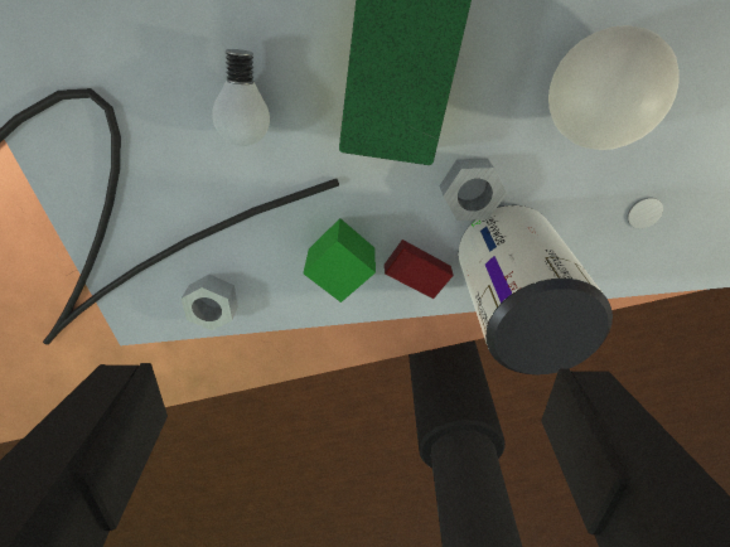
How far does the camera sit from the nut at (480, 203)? About 329 millimeters from the camera.
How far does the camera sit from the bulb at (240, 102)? About 275 millimeters from the camera.
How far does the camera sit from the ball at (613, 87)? About 239 millimeters from the camera.
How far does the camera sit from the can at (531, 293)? About 254 millimeters from the camera.
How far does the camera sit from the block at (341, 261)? About 326 millimeters from the camera.
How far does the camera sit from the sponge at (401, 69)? About 262 millimeters from the camera.
